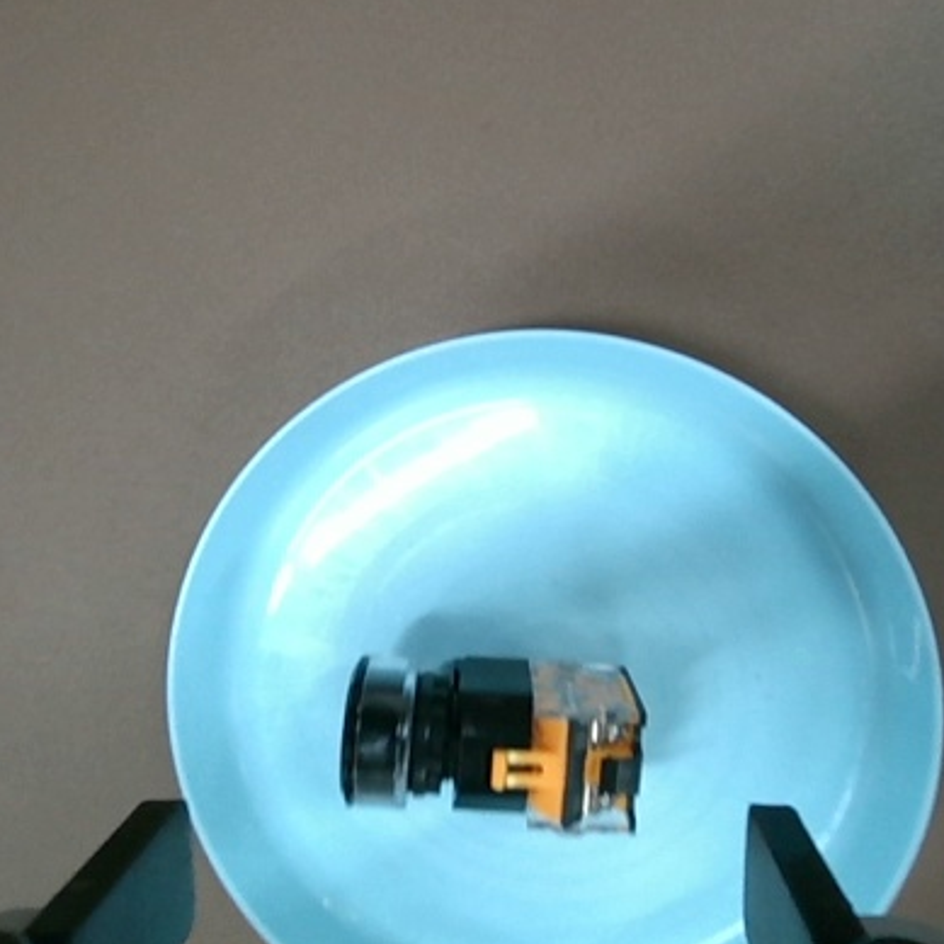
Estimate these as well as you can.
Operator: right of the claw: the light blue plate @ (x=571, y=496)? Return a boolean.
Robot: True
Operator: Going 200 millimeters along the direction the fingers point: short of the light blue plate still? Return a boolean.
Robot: False
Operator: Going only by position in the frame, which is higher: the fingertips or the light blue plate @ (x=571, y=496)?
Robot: The light blue plate @ (x=571, y=496)
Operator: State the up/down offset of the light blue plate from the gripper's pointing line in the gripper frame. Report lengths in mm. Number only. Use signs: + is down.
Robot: -58
